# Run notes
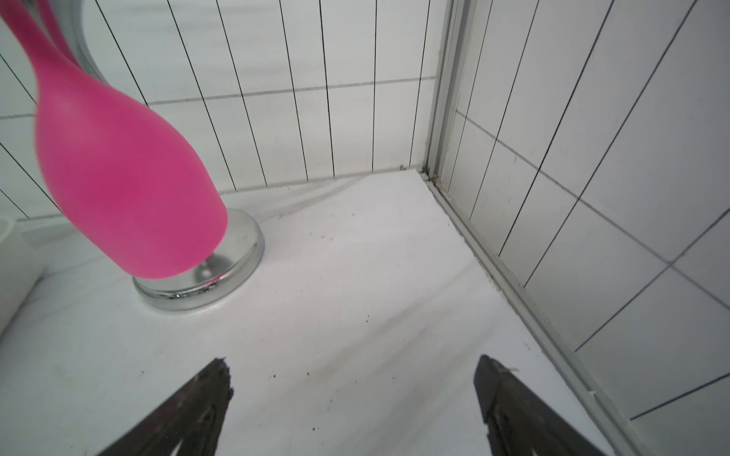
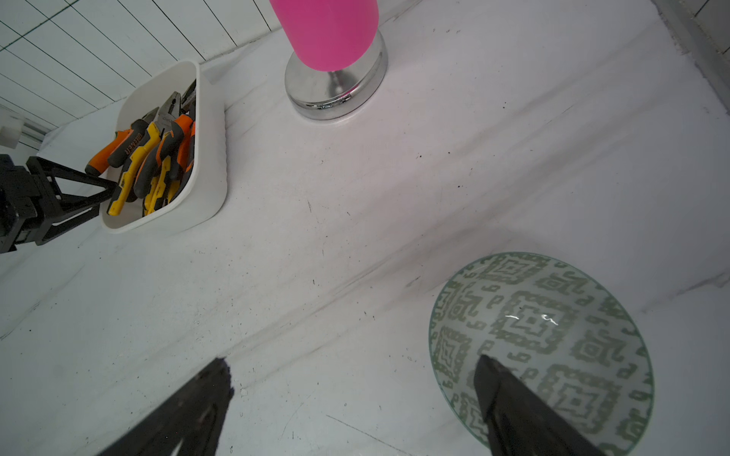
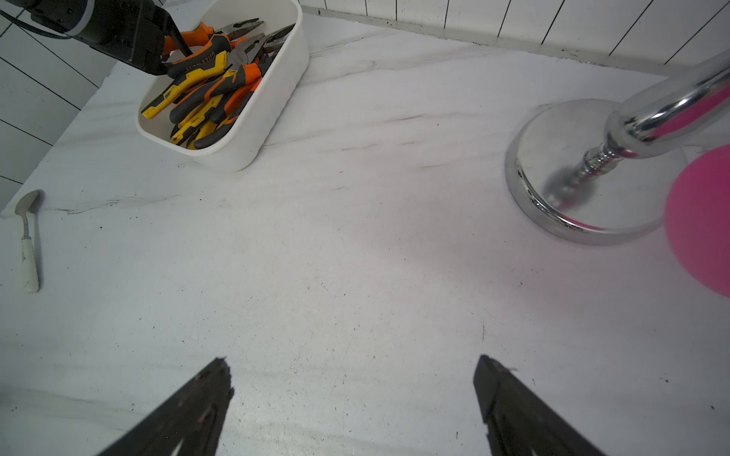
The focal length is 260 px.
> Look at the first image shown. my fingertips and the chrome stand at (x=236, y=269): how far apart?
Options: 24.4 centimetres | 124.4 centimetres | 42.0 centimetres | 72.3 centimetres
24.4 centimetres
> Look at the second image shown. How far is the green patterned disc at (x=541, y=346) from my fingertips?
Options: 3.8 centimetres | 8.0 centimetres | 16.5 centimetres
16.5 centimetres
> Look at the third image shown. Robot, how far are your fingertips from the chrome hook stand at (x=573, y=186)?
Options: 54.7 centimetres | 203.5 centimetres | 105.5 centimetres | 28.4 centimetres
28.4 centimetres
